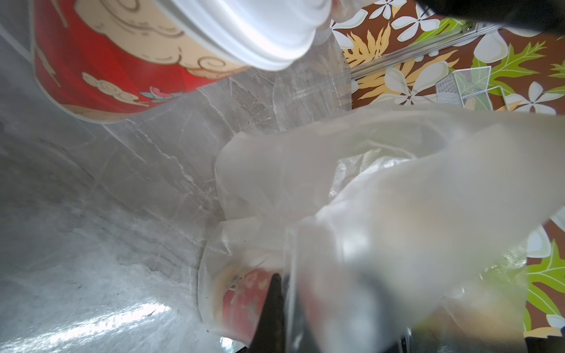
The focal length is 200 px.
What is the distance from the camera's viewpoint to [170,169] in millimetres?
198

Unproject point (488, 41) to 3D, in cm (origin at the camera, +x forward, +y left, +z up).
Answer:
(60.3, -63.2, 38.1)

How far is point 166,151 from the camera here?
0.642 feet

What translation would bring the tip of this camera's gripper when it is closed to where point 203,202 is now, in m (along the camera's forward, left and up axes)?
(0.129, 0.088, 0.021)

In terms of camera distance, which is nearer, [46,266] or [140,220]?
[46,266]

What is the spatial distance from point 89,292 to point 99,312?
17 mm

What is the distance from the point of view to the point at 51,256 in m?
0.132

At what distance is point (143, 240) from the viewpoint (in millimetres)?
175

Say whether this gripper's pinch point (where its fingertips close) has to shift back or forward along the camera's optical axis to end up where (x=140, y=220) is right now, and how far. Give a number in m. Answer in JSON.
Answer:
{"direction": "forward", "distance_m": 0.079}

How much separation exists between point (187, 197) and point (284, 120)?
22.7 cm

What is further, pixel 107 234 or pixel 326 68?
pixel 326 68

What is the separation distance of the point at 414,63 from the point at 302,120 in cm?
58.3

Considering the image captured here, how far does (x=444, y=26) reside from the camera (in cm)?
62.5

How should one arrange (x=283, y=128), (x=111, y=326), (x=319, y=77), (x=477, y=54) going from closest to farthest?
(x=111, y=326) → (x=283, y=128) → (x=319, y=77) → (x=477, y=54)

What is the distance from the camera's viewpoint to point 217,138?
9.70 inches

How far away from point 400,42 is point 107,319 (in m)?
0.936

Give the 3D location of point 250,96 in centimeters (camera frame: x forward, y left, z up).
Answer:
(29.9, 4.6, 11.1)

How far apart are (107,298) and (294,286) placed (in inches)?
6.35

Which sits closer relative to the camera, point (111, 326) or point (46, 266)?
point (46, 266)

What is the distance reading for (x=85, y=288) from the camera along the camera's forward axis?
0.470ft

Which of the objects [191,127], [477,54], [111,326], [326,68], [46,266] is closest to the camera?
[46,266]

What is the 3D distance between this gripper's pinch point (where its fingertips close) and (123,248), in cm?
14.6

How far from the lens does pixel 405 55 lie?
717 millimetres

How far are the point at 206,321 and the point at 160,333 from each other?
0.042 meters

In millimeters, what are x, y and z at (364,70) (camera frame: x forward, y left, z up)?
(793, -333, 392)

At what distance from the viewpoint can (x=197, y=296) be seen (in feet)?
0.685

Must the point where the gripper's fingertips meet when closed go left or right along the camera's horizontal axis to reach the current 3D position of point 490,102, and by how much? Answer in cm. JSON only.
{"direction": "right", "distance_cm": 60.0}
